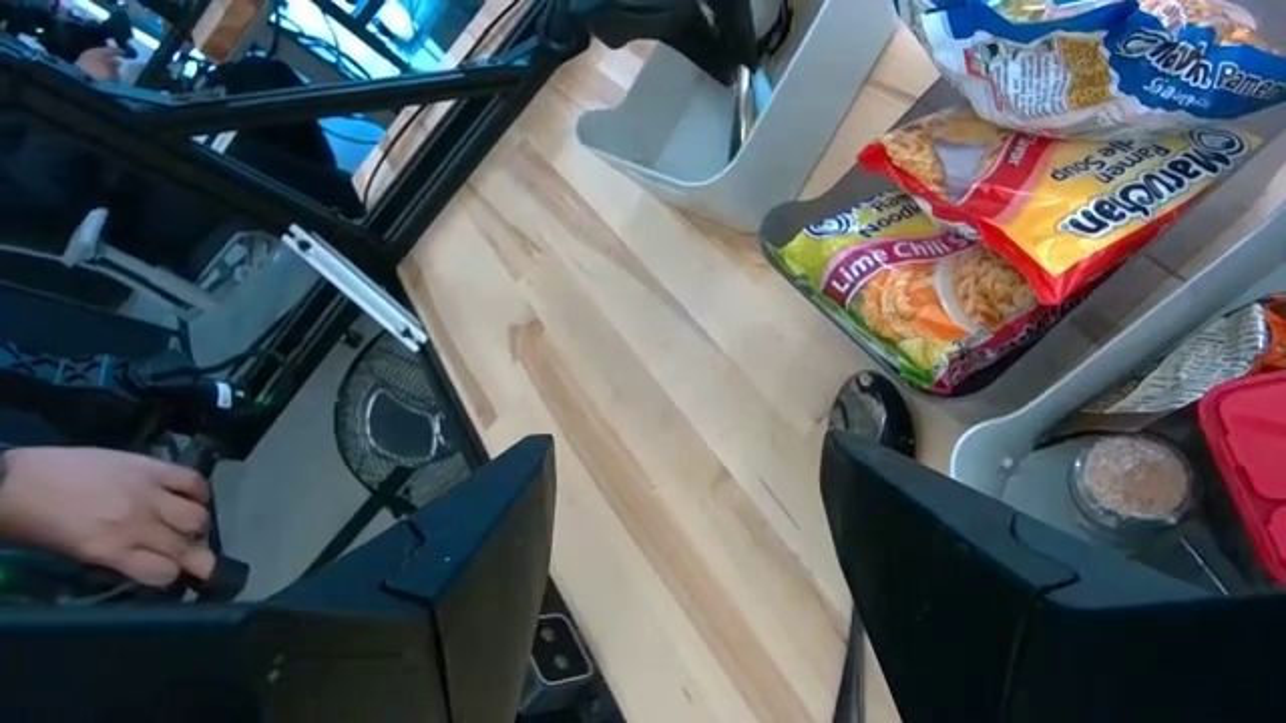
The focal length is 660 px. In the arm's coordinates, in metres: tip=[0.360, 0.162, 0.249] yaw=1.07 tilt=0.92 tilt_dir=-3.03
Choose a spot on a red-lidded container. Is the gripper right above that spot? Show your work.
Red-lidded container: at (1242, 408)
Going straight down, the gripper lands at: (996, 548)
Error right in the picture ≈ 0.091 m
Error up in the picture ≈ 0.036 m
Picture right, in the arm's axes = (cos(yaw), sin(yaw)) = (cos(1.07), sin(1.07)) = (0.480, 0.877)
Picture up, in the arm's axes = (-sin(yaw), cos(yaw)) = (-0.877, 0.480)
Move = error right × picture right + error up × picture up = 0.091 × (0.480, 0.877) + 0.036 × (-0.877, 0.480) = (0.012, 0.097) m
Goal = tip + move = (0.360, 0.162) + (0.012, 0.097) = (0.372, 0.259) m
Length of the move = √(0.012² + 0.097²) = 0.098 m
Lined up (within 0.02 m)? 0.098 ≥ 0.02, so no
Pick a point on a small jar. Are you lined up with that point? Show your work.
Small jar: at (1132, 472)
Going straight down, the gripper lands at: (996, 548)
Error right in the picture ≈ 0.058 m
Error up in the picture ≈ 0.021 m
Picture right, in the arm's axes = (cos(yaw), sin(yaw)) = (cos(1.07), sin(1.07)) = (0.480, 0.877)
Picture up, in the arm's axes = (-sin(yaw), cos(yaw)) = (-0.877, 0.480)
Move = error right × picture right + error up × picture up = 0.058 × (0.480, 0.877) + 0.021 × (-0.877, 0.480) = (0.009, 0.061) m
Goal = tip + move = (0.360, 0.162) + (0.009, 0.061) = (0.369, 0.223) m
Length of the move = √(0.009² + 0.061²) = 0.062 m
Lined up (within 0.02 m)? 0.062 ≥ 0.02, so no
